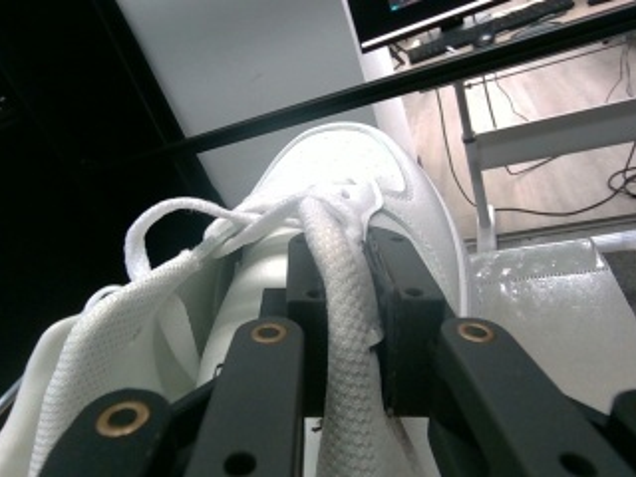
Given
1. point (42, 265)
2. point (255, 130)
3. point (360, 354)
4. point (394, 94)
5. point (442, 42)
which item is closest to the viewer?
point (360, 354)

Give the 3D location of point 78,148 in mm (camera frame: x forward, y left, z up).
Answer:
(1260, 713, 269)

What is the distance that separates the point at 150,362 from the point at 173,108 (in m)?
1.760

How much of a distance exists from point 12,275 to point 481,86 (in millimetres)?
1590

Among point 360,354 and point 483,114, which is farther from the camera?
point 483,114

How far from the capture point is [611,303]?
0.235 m

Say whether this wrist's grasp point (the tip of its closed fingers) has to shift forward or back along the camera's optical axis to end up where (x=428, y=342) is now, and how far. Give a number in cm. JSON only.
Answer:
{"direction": "back", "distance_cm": 3.2}

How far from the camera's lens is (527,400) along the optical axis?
0.058 metres

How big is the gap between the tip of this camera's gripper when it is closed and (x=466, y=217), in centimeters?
185.5

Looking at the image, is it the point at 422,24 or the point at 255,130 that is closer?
the point at 255,130

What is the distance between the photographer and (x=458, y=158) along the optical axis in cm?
222.1

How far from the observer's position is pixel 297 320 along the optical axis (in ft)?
0.272

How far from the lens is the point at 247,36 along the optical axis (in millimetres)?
1488

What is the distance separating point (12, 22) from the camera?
111.7 cm

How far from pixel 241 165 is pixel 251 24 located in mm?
537

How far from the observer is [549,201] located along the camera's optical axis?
69.60 inches

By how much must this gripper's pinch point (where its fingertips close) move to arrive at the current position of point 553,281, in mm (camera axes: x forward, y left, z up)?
(148, -135, -17)

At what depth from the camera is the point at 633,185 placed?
1.662 meters

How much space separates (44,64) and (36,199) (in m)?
0.378

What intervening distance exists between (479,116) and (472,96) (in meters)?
0.084

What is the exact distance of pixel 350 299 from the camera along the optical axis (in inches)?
3.48

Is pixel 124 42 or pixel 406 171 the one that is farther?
pixel 124 42

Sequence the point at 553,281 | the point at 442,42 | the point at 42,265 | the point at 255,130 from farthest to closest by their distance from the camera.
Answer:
the point at 442,42, the point at 42,265, the point at 255,130, the point at 553,281

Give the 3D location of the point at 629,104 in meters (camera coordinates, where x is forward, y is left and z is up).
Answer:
(1.413, -1.010, 0.436)

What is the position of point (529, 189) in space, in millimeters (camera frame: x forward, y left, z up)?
(1885, -917, 211)

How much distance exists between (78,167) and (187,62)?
1.945 ft

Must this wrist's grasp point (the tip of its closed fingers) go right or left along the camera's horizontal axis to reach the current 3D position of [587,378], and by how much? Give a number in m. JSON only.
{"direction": "right", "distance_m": 0.120}
